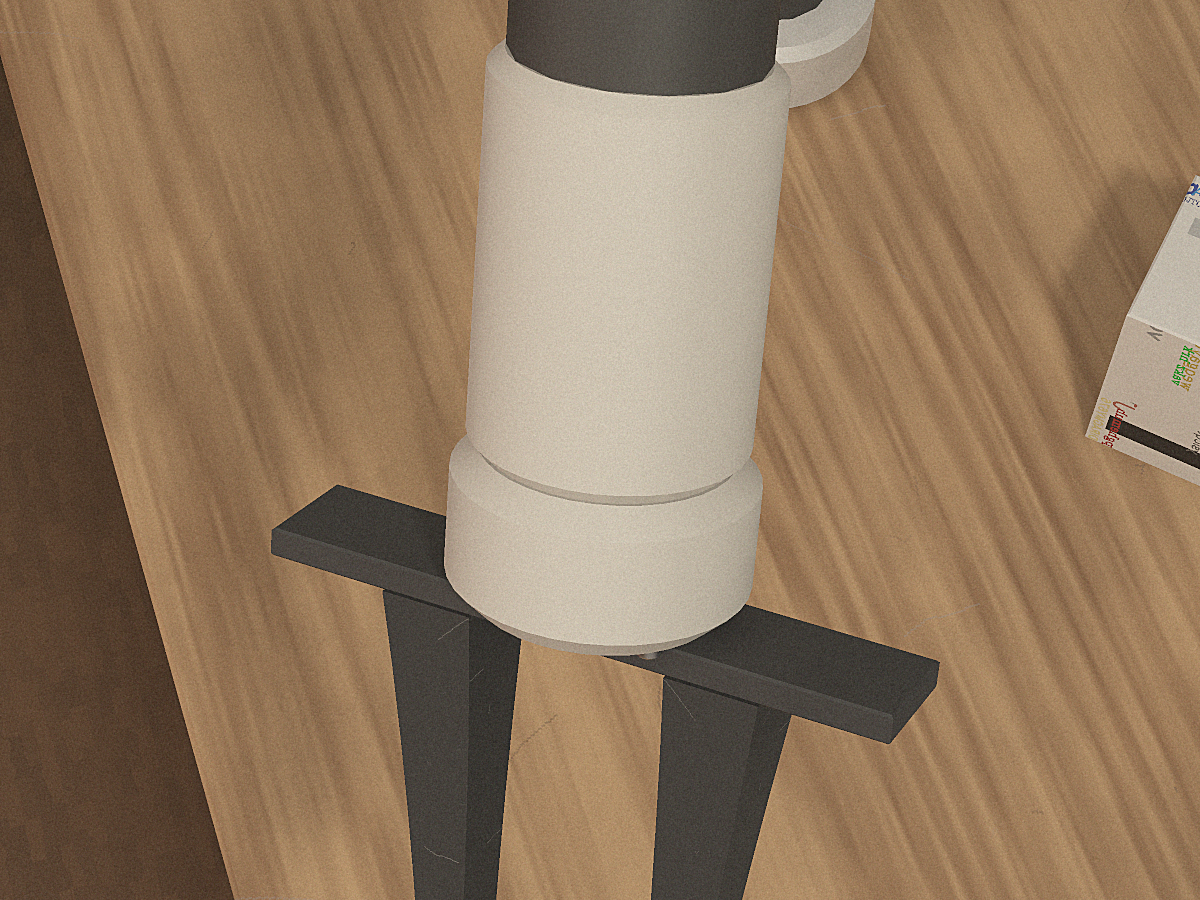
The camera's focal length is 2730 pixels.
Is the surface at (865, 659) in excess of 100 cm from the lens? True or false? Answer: false
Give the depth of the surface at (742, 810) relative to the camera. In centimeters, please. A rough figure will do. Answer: 50 cm
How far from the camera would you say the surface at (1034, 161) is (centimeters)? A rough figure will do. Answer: 100 cm
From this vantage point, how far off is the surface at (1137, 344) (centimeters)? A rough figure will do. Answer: 88 cm
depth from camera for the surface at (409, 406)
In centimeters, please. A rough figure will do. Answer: 94 cm
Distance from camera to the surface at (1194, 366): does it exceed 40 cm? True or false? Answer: true
